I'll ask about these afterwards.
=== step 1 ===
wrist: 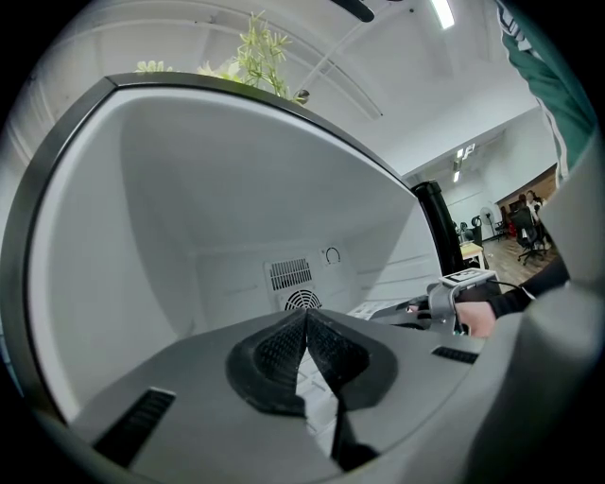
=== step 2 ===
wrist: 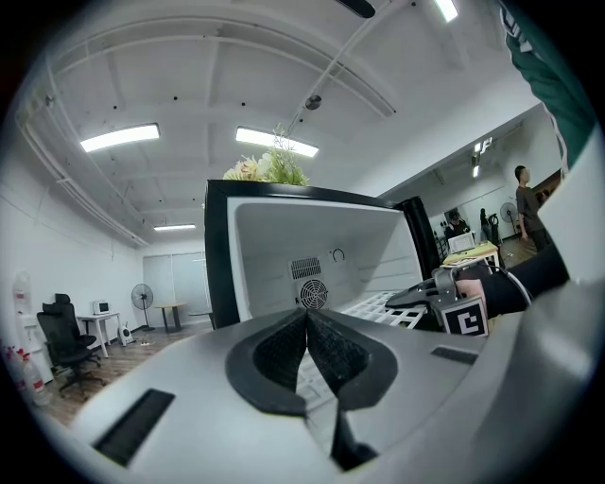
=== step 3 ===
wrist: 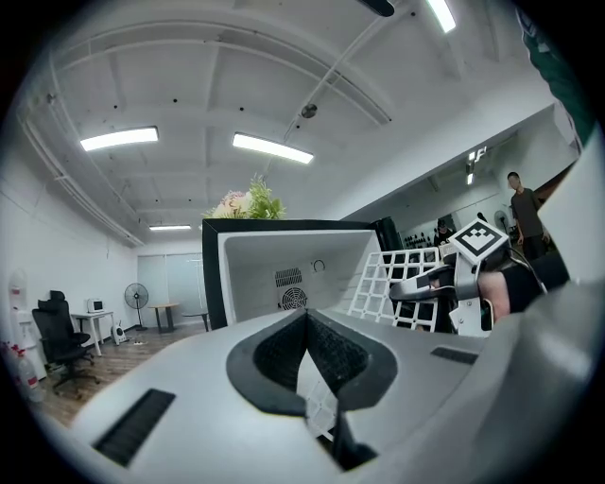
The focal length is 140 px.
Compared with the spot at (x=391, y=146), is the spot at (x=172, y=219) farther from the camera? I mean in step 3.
yes
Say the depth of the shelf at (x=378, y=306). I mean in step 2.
0.260 metres
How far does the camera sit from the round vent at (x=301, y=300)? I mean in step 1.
0.248 metres
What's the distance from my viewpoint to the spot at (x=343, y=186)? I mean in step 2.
3.117 metres
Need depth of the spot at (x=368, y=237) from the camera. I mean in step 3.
0.369 metres
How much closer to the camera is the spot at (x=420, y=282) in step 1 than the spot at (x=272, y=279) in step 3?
0.181 metres
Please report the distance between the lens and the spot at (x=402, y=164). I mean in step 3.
1.985 metres
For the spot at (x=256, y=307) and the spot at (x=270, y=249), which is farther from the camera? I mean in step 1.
the spot at (x=270, y=249)
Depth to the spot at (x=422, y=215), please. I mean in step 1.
0.220 metres
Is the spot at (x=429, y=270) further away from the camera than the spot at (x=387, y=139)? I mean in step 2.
no
